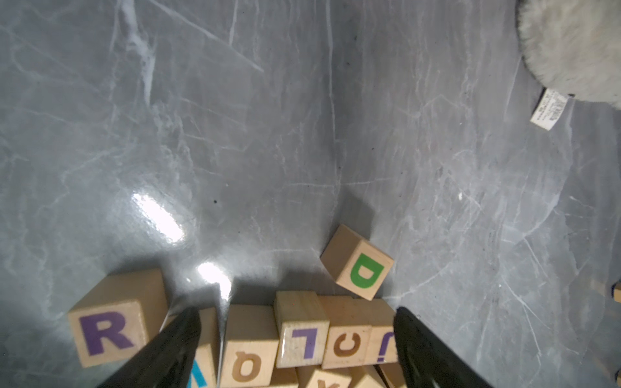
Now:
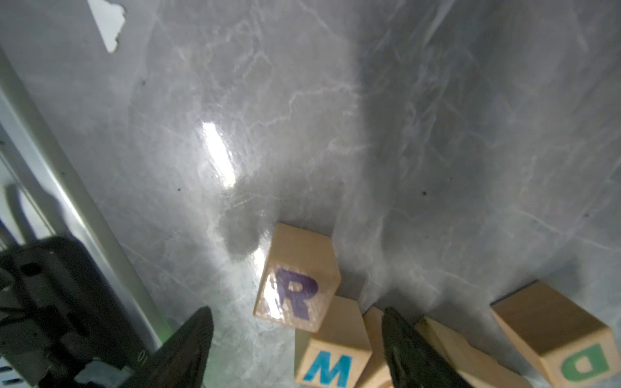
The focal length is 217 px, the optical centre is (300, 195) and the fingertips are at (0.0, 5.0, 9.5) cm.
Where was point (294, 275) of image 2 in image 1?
[97, 317]
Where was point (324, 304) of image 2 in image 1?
[138, 327]
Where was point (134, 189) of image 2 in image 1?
out of view
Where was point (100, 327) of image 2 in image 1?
out of view
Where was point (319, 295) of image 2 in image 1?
[129, 322]
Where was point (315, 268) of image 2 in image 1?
[114, 302]
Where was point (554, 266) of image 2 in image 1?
[344, 209]
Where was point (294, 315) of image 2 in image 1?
[118, 348]
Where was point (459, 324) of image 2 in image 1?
[309, 283]
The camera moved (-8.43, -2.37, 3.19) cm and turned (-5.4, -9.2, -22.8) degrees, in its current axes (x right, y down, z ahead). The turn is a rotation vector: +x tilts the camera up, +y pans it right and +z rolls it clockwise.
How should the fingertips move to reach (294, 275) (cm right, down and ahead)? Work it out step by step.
Same point in image 1: (97, 317)
Lens distortion: small
With the camera's turn undone = (97, 317) rotated by (5.4, 9.2, 22.8) degrees = (136, 211)
Shift in x = 136 - 294 = -158 px
Pixels from centre = 136 - 300 = -164 px
Depth = (focal length * move right - pixels from centre * move ahead) / shift = (217 * (-8.43) - (-164) * 3.19) / (-158) = (-1829.31 - (-523.16)) / (-158) = -1306.15 / (-158) = 8.3 cm
Right of the camera ~ -0.2 cm
Down from the camera ~ 2.9 cm
Offset = (right, down, depth) - fingertips = (-0.2, 2.9, 8.3) - (0.0, 5.0, 9.5) = (-0.2, -2.1, -1.2) cm
Between the fingers? no
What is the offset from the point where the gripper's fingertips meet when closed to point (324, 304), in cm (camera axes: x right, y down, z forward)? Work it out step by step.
Same point in image 1: (138, 327)
Lens distortion: small
With the camera's turn undone = (138, 327) rotated by (5.4, 9.2, 22.8) degrees = (163, 233)
Shift in x = 163 - 324 = -161 px
Pixels from centre = 163 - 300 = -137 px
Depth = (focal length * move right - pixels from centre * move ahead) / shift = (217 * (-8.43) - (-137) * 3.19) / (-161) = (-1829.31 - (-437.03)) / (-161) = -1392.28 / (-161) = 8.6 cm
Right of the camera ~ 0.9 cm
Down from the camera ~ 4.1 cm
Offset = (right, down, depth) - fingertips = (0.9, 4.1, 8.6) - (0.0, 5.0, 9.5) = (0.9, -0.9, -0.9) cm
Between the fingers? maybe
